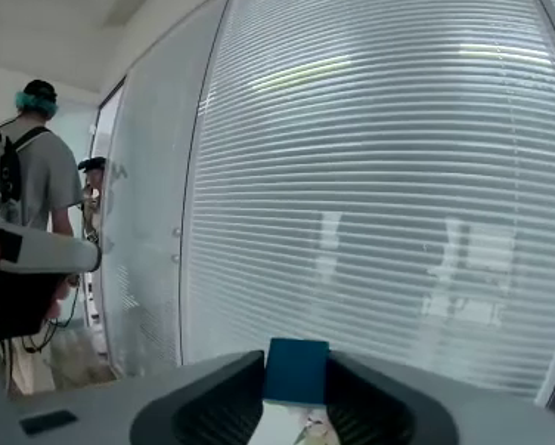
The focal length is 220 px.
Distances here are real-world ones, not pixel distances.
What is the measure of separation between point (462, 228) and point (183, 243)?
789 millimetres

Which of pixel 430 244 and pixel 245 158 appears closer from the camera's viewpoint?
pixel 430 244

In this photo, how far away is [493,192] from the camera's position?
11.72 inches

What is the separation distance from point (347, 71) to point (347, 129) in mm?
162

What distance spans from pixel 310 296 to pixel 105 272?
1370 millimetres

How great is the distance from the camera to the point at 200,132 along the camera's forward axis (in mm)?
755

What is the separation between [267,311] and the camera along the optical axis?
0.553m

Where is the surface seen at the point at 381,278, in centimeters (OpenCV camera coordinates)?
(20.9, 11.2, 40.7)

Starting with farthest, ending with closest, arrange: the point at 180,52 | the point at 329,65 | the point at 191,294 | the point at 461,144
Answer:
1. the point at 180,52
2. the point at 191,294
3. the point at 329,65
4. the point at 461,144

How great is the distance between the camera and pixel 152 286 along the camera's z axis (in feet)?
2.788

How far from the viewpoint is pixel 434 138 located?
0.367 m

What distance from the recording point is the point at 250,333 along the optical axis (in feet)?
1.906

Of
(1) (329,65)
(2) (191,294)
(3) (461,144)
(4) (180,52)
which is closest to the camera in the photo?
(3) (461,144)

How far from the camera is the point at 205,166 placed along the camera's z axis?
2.379 feet

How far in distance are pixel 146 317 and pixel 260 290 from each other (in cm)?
66.2

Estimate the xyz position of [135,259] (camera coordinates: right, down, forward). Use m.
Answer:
(-0.665, 0.158, 0.957)

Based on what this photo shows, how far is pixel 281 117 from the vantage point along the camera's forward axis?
22.78 inches

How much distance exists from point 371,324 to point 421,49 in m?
0.631

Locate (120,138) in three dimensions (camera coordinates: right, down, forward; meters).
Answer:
(-0.955, -0.518, 1.208)

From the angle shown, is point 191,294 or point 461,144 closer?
point 461,144

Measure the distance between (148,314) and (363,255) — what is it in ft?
3.045

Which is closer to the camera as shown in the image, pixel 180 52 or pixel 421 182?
pixel 421 182

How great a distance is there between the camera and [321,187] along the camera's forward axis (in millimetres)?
499
